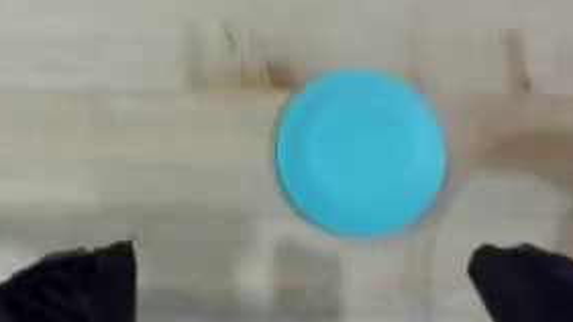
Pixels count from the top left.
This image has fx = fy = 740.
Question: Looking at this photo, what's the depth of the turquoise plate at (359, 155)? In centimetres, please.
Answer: 52.2 cm.

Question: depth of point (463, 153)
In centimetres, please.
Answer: 54.5 cm.

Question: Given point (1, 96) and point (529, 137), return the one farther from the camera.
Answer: Point (529, 137).

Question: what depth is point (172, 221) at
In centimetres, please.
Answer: 49.0 cm.

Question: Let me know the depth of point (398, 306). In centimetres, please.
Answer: 52.1 cm.

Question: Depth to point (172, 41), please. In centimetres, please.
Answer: 50.5 cm.

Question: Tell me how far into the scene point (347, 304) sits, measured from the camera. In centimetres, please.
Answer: 51.2 cm.

